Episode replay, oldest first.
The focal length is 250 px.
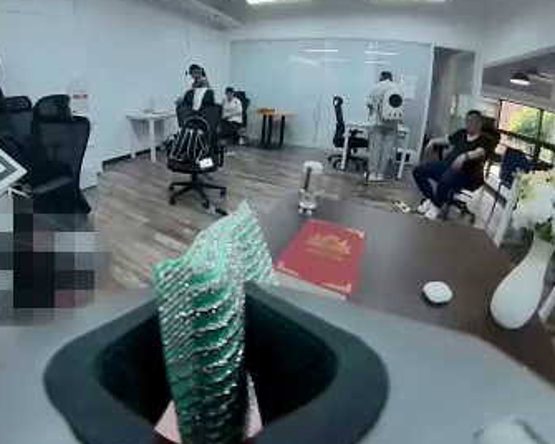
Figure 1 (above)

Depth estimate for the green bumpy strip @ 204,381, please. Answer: Roughly 0.08 m.
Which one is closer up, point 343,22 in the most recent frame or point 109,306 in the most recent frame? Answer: The nearer one is point 109,306 in the most recent frame.
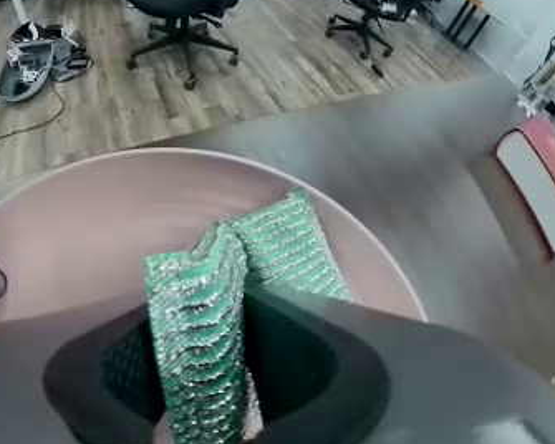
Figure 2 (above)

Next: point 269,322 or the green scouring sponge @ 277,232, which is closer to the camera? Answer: Point 269,322 is nearer the lens.
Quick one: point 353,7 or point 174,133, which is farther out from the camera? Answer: Point 353,7 is further away.
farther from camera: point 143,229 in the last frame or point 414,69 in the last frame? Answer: Point 414,69 in the last frame, by depth.
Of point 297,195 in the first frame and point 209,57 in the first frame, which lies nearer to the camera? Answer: Point 297,195 in the first frame, it seems.
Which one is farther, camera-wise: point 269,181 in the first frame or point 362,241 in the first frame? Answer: Point 269,181 in the first frame is the farther one.
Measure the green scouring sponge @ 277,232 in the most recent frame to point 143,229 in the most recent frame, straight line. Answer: Best guess: 0.07 m.
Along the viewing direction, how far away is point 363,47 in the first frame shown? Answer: It's 3.95 m away.
